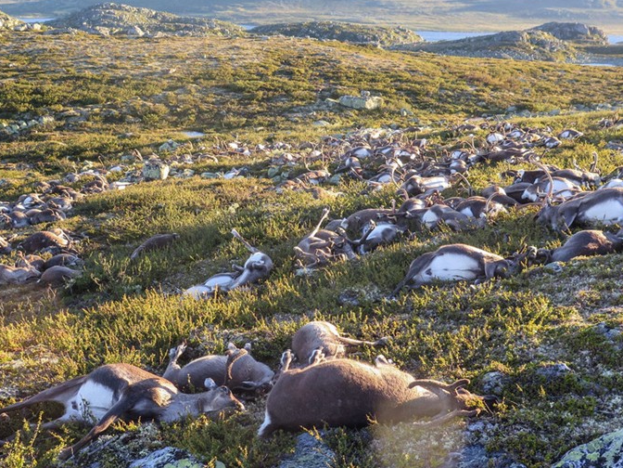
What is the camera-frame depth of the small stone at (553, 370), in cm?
395.7
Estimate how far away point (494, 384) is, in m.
4.000
